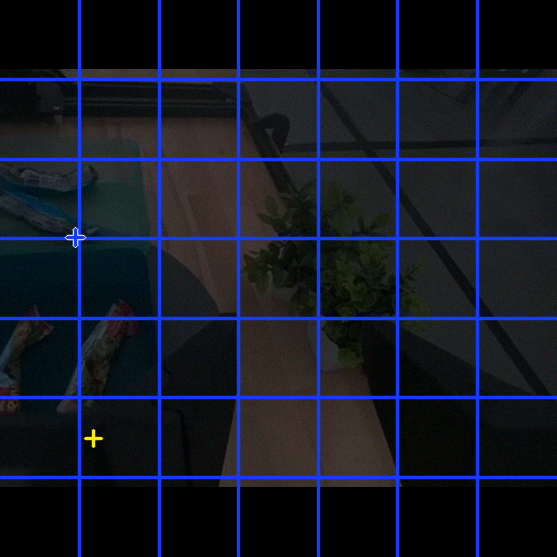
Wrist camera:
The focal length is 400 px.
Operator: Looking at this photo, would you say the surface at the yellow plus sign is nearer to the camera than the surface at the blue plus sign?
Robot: yes
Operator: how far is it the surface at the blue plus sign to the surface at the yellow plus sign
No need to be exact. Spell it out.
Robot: fifty-one centimetres
